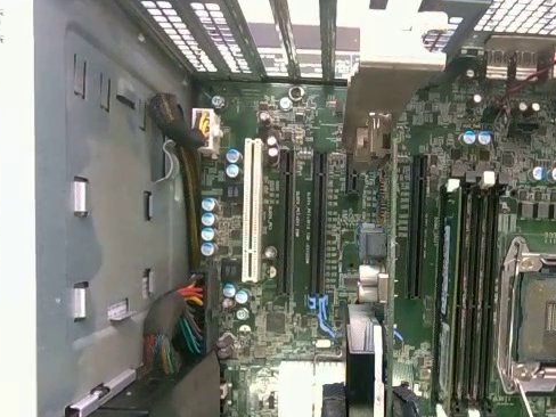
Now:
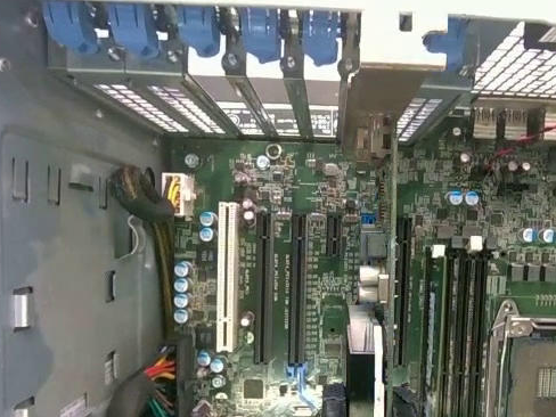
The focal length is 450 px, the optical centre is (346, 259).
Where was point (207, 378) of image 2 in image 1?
[232, 311]
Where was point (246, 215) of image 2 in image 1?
[271, 152]
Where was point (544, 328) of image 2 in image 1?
[552, 264]
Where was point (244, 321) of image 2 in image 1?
[267, 255]
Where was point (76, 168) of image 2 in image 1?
[122, 82]
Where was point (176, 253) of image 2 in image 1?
[202, 190]
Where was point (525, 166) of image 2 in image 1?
[535, 107]
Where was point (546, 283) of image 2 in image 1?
[554, 221]
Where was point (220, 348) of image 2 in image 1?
[245, 278]
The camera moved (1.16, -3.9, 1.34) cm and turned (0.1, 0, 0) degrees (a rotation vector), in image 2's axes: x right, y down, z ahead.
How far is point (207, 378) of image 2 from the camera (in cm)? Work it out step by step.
Same point in image 1: (232, 311)
Lens distortion: small
Without the rotation = (232, 311) rotated by (-0.1, 0, 0) degrees = (232, 312)
Parallax in y = 312 - 378 = -66 px
Pixels from centre = 312 - 259 = 53 px
Depth = (focal length × move down - pixels from centre × move ahead) / parallax = (450 × (-3.9) - 53 × 1.34) / (-66) = (-1755 - 71.02) / (-66) = -1826.02 / (-66) = 27.7 cm
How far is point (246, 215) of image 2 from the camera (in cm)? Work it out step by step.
Same point in image 1: (271, 152)
Lens distortion: small
Without the rotation = (271, 152) rotated by (-0.1, 0, 0) degrees = (271, 153)
Parallax in y = 153 - 215 = -62 px
Pixels from centre = 153 - 259 = -106 px
Depth = (focal length × move down - pixels from centre × move ahead) / parallax = (450 × (-3.9) - (-106) × 1.34) / (-62) = (-1755 - (-142.04)) / (-62) = -1612.96 / (-62) = 26.0 cm
